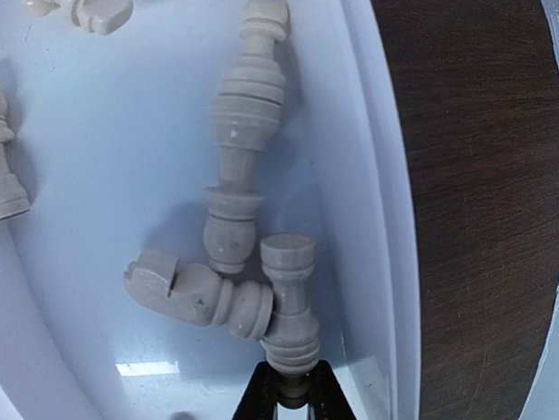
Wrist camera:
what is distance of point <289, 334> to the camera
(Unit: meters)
0.077 m
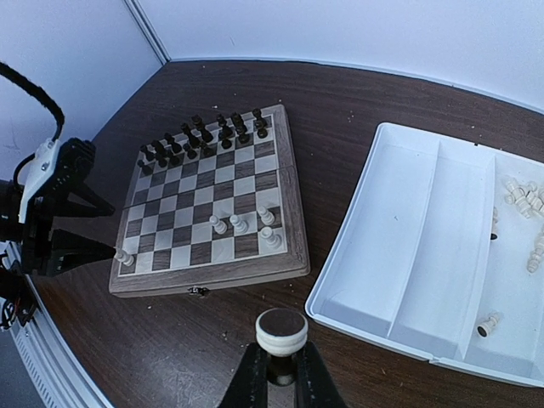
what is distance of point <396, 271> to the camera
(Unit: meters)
0.295 m
